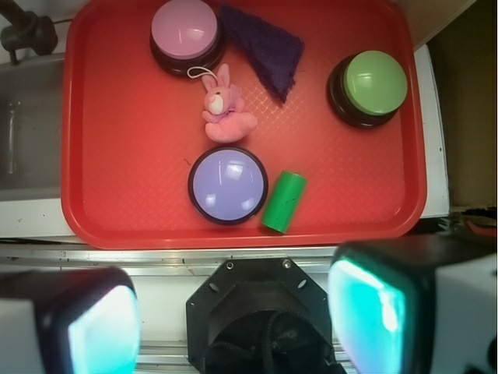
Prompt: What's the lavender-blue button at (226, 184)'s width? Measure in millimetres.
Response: 80mm

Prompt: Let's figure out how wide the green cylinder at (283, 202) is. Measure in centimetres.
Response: Looks like 2.8cm.

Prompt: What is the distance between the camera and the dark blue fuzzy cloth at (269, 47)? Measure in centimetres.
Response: The depth is 27.6cm.

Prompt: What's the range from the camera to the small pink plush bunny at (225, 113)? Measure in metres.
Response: Roughly 0.255m.

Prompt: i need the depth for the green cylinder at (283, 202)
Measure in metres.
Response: That's 0.262m.

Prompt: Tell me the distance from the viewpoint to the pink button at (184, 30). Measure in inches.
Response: I'd estimate 10.2in.

